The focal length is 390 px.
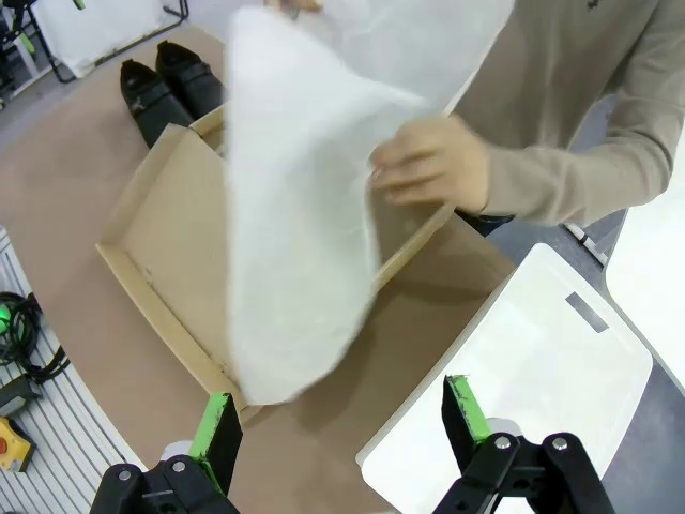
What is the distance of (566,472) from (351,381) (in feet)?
1.419

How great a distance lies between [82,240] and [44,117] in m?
0.381

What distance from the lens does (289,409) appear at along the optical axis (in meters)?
0.469

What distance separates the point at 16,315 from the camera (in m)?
0.568

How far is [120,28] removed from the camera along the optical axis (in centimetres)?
185.8

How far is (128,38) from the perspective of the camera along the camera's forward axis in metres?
1.972

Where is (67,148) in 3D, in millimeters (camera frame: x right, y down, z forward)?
(-536, -227, 598)

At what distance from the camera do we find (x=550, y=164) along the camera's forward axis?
1.103 ft

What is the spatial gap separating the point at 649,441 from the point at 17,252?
235.6 centimetres

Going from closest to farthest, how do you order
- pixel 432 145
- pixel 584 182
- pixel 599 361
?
pixel 432 145 → pixel 584 182 → pixel 599 361

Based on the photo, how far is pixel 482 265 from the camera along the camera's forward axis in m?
0.581

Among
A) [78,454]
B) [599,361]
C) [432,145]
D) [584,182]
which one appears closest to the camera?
[432,145]

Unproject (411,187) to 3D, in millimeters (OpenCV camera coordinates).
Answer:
(61, -69, 339)

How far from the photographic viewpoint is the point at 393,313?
53.5cm

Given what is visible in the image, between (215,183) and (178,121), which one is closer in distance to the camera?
(215,183)

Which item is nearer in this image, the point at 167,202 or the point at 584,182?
the point at 584,182

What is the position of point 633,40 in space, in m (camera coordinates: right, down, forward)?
(0.372, -0.289, 0.335)

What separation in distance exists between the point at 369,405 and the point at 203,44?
809 millimetres

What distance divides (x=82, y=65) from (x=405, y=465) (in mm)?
2702

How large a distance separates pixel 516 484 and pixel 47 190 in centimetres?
78.1

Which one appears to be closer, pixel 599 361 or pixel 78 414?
pixel 599 361

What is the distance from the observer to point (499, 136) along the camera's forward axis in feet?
1.882

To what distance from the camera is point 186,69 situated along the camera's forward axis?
1.892ft
